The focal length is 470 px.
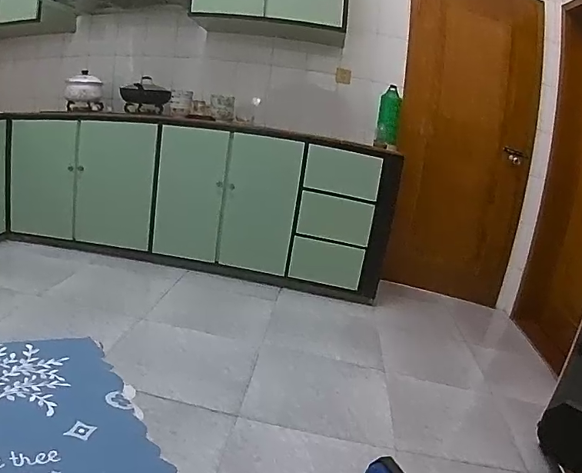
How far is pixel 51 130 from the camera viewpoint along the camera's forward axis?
2.295m

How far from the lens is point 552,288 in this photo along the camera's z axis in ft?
8.566

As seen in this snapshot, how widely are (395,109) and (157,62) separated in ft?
4.619

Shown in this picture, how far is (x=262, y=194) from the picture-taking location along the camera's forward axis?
7.548 ft

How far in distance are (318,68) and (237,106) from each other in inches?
20.87

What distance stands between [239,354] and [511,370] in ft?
4.261

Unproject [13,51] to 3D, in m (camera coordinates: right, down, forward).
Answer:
(-1.786, -1.387, 2.683)

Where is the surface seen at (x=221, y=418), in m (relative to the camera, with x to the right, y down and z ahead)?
(-0.189, 0.515, 1.262)

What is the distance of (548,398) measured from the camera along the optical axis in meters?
1.773

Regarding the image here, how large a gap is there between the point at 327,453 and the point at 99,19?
2778 mm

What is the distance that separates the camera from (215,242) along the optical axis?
237.2 cm

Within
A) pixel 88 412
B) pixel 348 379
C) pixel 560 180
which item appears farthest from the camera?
pixel 560 180

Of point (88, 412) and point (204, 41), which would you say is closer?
point (88, 412)

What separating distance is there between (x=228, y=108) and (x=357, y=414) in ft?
5.250

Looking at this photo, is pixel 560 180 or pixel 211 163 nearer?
pixel 211 163

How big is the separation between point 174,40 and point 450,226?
198.3 cm

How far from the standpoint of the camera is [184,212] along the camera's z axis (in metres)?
2.348

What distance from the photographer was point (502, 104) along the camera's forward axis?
264.2 cm

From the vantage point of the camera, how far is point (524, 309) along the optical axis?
2.709 meters

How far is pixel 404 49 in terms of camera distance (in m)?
2.605

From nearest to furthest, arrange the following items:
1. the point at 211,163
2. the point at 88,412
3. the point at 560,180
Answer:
the point at 88,412 < the point at 211,163 < the point at 560,180

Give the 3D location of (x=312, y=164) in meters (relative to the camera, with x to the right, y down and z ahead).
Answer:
(0.111, -0.346, 2.252)

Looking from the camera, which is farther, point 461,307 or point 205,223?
point 461,307
